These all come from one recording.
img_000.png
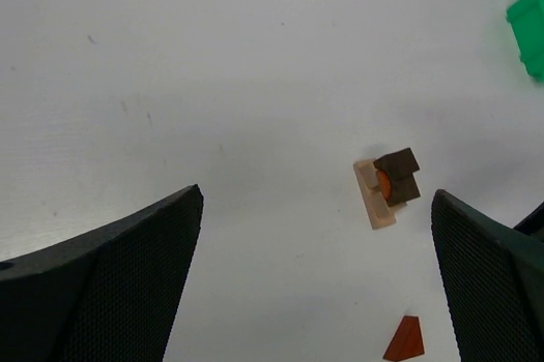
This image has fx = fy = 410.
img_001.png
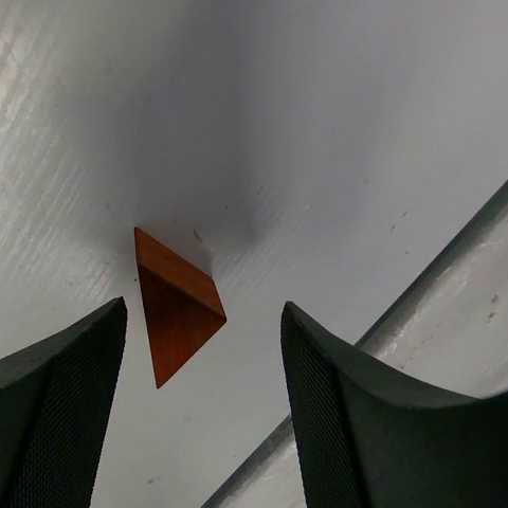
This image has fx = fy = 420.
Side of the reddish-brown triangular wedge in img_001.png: left.
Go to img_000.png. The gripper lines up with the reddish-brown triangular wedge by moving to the right.
